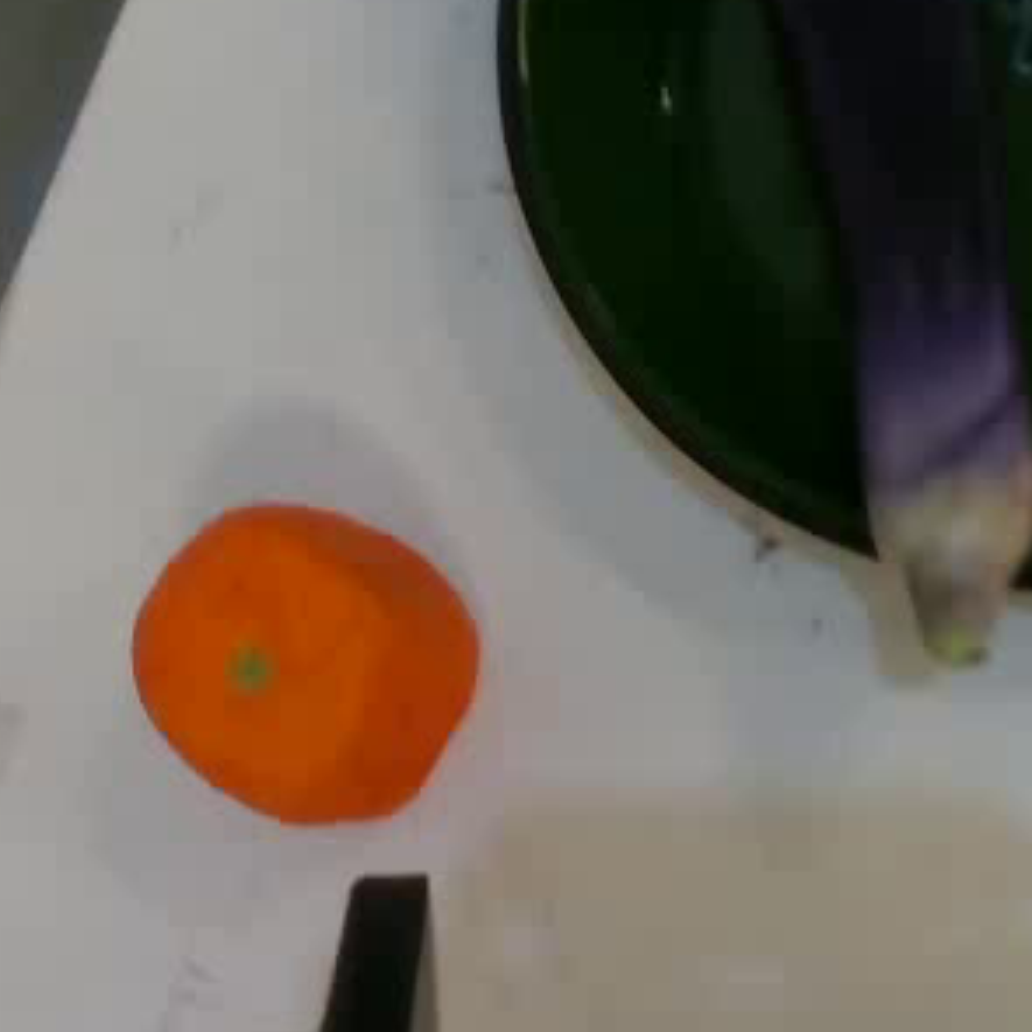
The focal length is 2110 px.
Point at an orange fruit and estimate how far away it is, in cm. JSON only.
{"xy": [302, 666], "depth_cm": 39.5}
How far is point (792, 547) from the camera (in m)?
0.420
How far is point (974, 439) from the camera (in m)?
0.373
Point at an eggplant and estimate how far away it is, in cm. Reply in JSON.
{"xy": [900, 176], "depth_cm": 39.7}
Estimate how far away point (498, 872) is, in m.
0.430
